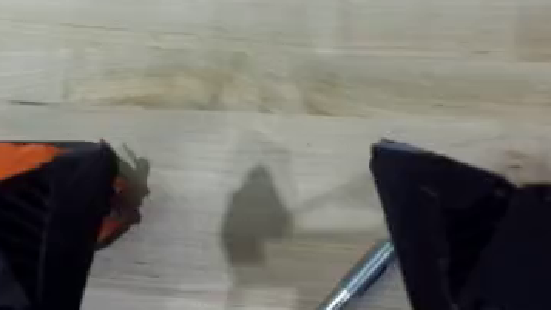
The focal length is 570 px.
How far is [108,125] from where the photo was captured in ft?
1.386

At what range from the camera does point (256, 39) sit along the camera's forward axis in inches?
16.64

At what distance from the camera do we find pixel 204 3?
0.429m

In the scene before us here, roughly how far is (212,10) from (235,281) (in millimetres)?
204

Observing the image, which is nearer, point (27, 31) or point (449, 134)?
point (449, 134)

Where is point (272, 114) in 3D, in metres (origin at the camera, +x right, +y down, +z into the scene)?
(-0.003, -0.030, 0.415)

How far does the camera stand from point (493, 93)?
40.6 cm

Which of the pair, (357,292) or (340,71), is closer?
(357,292)

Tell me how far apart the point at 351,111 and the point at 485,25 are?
0.115m

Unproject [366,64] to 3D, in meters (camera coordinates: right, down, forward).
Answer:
(0.066, -0.067, 0.415)

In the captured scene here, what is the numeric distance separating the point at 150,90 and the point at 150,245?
4.58 inches

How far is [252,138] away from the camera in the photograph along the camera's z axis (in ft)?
1.357

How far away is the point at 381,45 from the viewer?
41.6cm

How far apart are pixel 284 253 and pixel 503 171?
16.0 centimetres

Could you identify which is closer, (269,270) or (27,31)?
(269,270)

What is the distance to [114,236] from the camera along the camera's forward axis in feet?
1.339

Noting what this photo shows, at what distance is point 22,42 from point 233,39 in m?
0.171

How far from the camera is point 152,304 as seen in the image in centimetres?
40.4

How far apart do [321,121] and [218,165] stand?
0.082 metres

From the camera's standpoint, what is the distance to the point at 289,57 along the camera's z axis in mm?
419

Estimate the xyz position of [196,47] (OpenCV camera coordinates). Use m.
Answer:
(-0.061, -0.083, 0.425)
